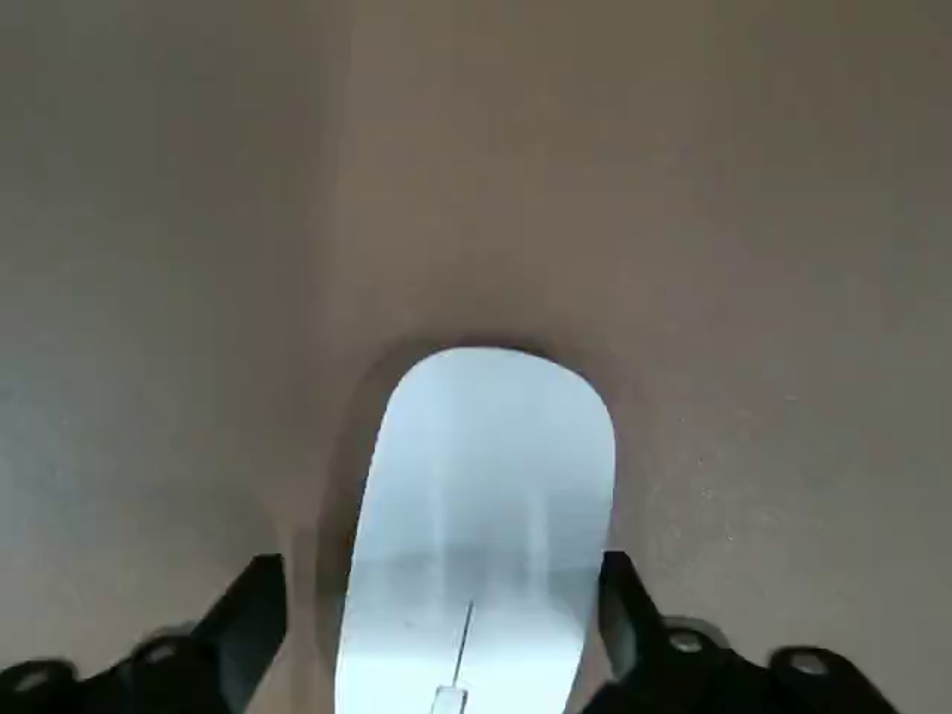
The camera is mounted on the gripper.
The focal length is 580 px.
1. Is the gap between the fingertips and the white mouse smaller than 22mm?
nope
